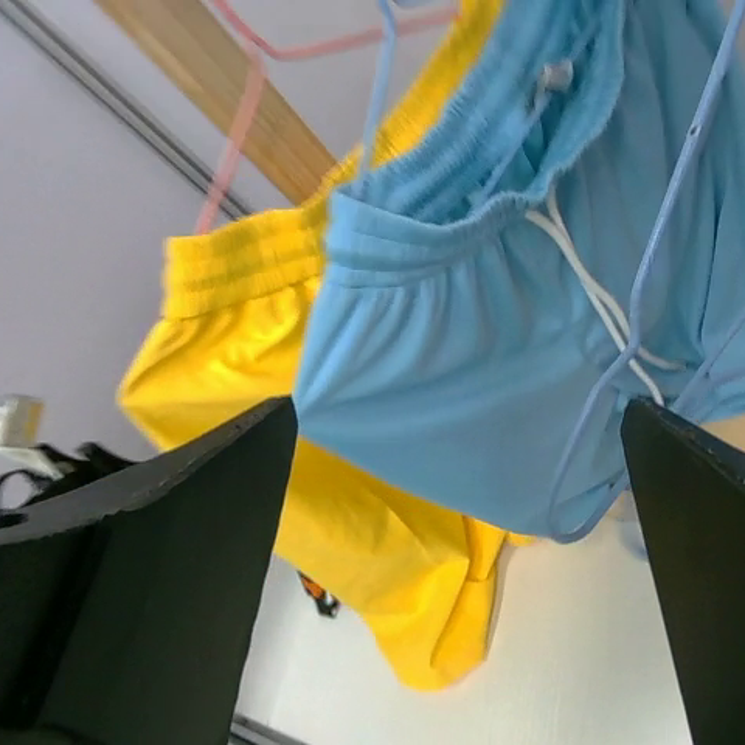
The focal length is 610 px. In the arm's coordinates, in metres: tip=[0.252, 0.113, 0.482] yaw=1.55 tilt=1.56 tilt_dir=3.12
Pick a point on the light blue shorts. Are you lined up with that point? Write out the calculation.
Light blue shorts: at (461, 342)
Spot straight below the gripper: (735, 702)
Gap right in the picture ~ -0.064 m
Gap up in the picture ~ 0.150 m
Picture right, in the arm's axes = (cos(yaw), sin(yaw)) = (cos(1.55), sin(1.55)) = (0.021, 1.000)
Picture up, in the arm's axes = (-sin(yaw), cos(yaw)) = (-1.000, 0.021)
Move = gap right * picture right + gap up * picture up = -0.064 * (0.021, 1.000) + 0.150 * (-1.000, 0.021) = (-0.151, -0.061) m
Target = tip + move = (0.252, 0.113) + (-0.151, -0.061) = (0.101, 0.052) m
Length of the move = sqrt((-0.151)**2 + (-0.061)**2) = 0.163 m
Lined up (within 0.02 m)? 0.163 >= 0.02, so no
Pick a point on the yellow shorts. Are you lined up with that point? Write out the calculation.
Yellow shorts: at (238, 314)
Spot straight below the gripper: (735, 702)
Gap right in the picture ~ -0.175 m
Gap up in the picture ~ 0.163 m
Picture right, in the arm's axes = (cos(yaw), sin(yaw)) = (cos(1.55), sin(1.55)) = (0.021, 1.000)
Picture up, in the arm's axes = (-sin(yaw), cos(yaw)) = (-1.000, 0.021)
Move = gap right * picture right + gap up * picture up = -0.175 * (0.021, 1.000) + 0.163 * (-1.000, 0.021) = (-0.167, -0.172) m
Target = tip + move = (0.252, 0.113) + (-0.167, -0.172) = (0.085, -0.059) m
Length of the move = sqrt((-0.167)**2 + (-0.172)**2) = 0.240 m
Lined up (within 0.02 m)? 0.240 >= 0.02, so no
